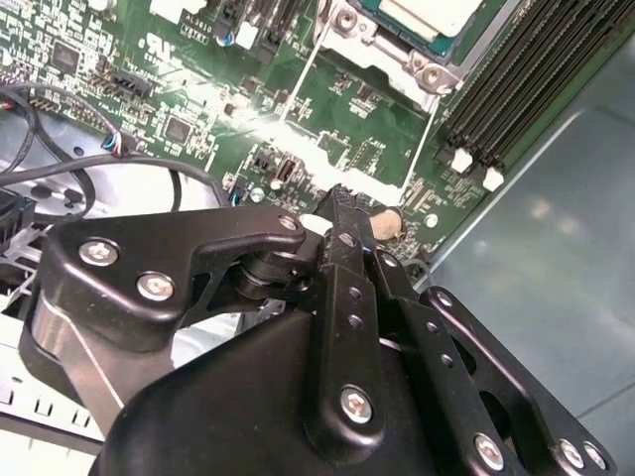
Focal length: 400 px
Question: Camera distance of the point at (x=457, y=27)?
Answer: 16.6 cm.

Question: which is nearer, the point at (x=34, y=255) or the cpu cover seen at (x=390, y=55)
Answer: The cpu cover seen at (x=390, y=55).

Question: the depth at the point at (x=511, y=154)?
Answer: 20.3 cm.

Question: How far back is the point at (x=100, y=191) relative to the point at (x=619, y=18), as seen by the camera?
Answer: 7.0 cm.

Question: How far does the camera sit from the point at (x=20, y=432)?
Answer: 21.1 cm.

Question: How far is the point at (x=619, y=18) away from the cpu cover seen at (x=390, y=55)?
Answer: 10.0 cm.

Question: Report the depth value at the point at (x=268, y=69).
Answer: 18.5 cm.

